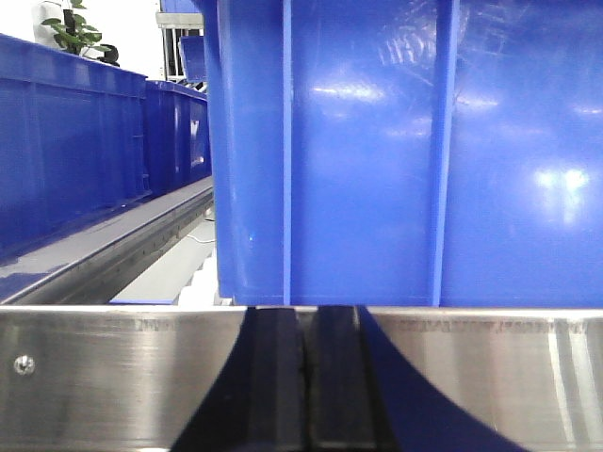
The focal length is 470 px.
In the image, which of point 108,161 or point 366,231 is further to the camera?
point 108,161

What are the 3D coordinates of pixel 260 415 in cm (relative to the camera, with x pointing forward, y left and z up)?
(7.3, 0.6, -3.2)

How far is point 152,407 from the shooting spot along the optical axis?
0.705ft

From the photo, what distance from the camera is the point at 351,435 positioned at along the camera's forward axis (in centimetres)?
7.1

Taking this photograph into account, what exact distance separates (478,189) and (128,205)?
0.412 meters

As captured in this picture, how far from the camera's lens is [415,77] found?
8.05 inches

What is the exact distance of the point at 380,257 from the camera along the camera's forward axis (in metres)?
0.223

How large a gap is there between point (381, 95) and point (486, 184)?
6.4 cm

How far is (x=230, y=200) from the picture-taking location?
0.737 ft

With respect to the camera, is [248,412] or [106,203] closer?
[248,412]

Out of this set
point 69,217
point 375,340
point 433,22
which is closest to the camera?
point 375,340

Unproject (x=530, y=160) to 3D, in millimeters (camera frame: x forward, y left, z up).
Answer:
(212, -103, 23)

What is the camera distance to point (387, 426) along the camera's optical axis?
0.067m

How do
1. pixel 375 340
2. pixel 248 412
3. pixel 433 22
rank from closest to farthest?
pixel 248 412 < pixel 375 340 < pixel 433 22

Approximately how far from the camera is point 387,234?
0.723 ft

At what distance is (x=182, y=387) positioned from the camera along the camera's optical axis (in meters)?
0.218

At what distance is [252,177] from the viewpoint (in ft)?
0.719

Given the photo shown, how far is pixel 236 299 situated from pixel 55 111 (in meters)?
0.278

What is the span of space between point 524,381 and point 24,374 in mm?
231

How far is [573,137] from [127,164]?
478mm

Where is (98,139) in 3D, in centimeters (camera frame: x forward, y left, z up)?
(48.6, 21.0, 7.4)

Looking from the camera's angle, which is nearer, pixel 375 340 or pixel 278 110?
pixel 375 340

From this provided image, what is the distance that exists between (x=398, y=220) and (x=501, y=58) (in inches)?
3.25
